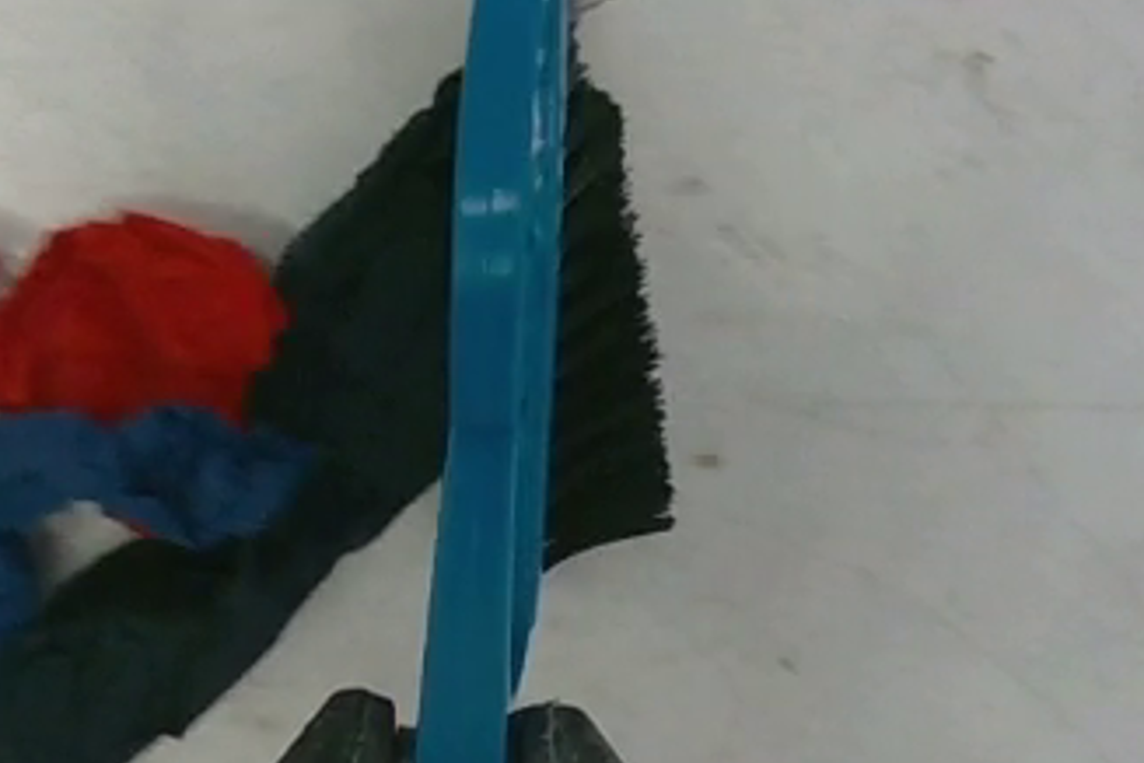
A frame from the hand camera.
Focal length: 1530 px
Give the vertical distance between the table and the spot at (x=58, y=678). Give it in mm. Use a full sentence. Relative to the table, the height of the spot at (x=58, y=678) is 19 millimetres.
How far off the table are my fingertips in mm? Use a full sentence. The fingertips are 101 millimetres off the table.
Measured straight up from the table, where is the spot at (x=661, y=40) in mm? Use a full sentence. The spot at (x=661, y=40) is 0 millimetres above the table.
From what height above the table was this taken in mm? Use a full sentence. The lens's height over the table is 230 millimetres.
